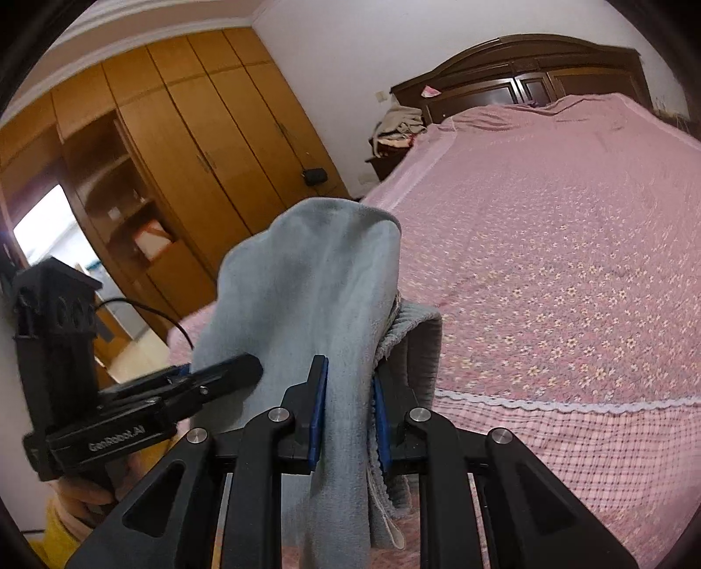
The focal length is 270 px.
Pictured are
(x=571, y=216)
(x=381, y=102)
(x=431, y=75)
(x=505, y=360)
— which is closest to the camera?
(x=505, y=360)

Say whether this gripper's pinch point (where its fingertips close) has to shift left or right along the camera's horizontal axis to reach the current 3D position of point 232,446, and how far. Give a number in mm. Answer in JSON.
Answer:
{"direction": "left", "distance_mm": 38}

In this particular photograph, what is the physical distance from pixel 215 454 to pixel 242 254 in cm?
14.3

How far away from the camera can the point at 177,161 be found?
134.6cm

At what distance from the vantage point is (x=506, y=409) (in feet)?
0.576

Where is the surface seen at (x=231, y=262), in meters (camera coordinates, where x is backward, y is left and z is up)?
(-0.179, 0.086, 0.021)

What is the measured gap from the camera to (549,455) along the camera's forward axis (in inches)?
4.96

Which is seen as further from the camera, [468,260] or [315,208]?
[468,260]

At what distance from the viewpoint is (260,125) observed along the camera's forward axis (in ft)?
5.995

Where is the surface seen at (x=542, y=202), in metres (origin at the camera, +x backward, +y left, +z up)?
(-0.368, -0.334, 0.157)

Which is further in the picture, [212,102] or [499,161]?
[212,102]

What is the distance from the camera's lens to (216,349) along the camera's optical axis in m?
0.149

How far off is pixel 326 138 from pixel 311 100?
0.443 meters

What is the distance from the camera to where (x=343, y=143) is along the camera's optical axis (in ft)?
7.512

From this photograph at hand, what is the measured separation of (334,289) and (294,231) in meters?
0.053

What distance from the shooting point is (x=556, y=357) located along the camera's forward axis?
0.595 ft

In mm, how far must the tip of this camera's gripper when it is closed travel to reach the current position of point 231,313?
87

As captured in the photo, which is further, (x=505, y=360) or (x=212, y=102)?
(x=212, y=102)

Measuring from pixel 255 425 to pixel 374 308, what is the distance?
0.220 ft

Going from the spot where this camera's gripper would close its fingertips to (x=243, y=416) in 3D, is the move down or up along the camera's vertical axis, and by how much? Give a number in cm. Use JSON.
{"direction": "down", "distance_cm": 3.5}

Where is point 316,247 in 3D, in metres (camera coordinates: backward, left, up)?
(-0.164, 0.022, 0.027)

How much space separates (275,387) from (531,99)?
205.8 centimetres

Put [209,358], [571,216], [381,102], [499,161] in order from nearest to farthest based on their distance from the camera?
[209,358], [571,216], [499,161], [381,102]

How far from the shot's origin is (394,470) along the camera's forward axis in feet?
0.210

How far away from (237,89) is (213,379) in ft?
8.023

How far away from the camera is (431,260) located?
40.0 cm

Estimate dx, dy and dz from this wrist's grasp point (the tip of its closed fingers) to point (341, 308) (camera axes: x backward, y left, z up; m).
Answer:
(-0.001, 0.006, 0.029)
